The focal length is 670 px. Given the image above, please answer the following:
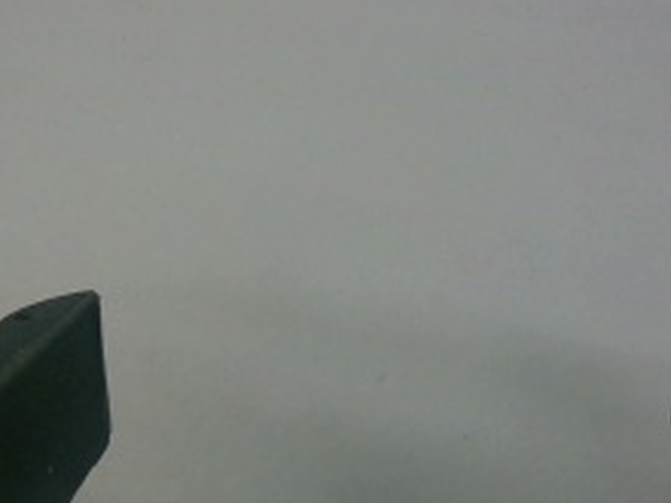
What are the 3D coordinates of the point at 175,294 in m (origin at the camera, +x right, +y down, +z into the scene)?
(-0.041, 0.011, 0.168)

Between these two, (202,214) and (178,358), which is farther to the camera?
(202,214)

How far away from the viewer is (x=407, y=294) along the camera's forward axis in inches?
6.31

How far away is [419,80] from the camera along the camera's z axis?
0.211 meters

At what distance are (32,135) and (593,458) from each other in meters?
0.191

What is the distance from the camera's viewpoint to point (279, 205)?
18.4cm

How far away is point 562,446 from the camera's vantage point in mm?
132

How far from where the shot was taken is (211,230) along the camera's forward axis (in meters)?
0.181

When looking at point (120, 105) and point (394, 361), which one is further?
point (120, 105)

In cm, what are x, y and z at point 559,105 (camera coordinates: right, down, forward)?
(6.6, -4.3, 19.7)

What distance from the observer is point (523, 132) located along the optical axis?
0.191m

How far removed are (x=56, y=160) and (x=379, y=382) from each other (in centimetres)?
12.9

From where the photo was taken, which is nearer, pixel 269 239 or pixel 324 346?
pixel 324 346

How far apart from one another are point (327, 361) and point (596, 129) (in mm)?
103

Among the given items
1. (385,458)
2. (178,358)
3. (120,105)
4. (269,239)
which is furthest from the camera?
(120,105)

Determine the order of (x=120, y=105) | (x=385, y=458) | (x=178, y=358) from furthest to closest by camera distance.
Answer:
(x=120, y=105) > (x=178, y=358) > (x=385, y=458)

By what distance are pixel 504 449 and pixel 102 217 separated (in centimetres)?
12.6

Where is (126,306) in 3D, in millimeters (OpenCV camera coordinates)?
(-53, 14, 168)

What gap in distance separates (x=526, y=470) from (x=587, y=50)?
0.140 metres

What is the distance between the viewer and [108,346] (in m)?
0.160

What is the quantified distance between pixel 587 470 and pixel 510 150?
0.302 feet

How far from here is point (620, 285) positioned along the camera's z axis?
155mm

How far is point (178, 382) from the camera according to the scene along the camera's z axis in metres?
0.152
